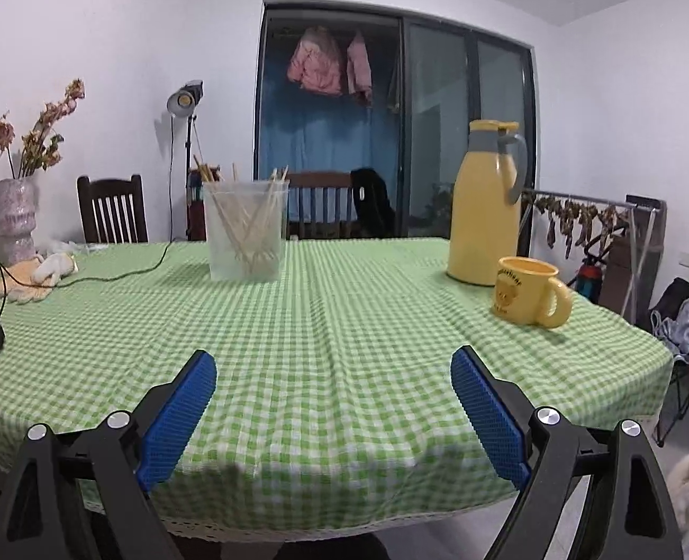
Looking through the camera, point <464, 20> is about 6.2 feet away.
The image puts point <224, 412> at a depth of 0.8 feet.
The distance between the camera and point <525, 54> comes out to 6.9 feet.
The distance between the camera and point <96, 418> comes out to 0.6 feet.
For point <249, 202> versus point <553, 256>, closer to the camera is point <249, 202>.
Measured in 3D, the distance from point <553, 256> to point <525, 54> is 6.3 feet.
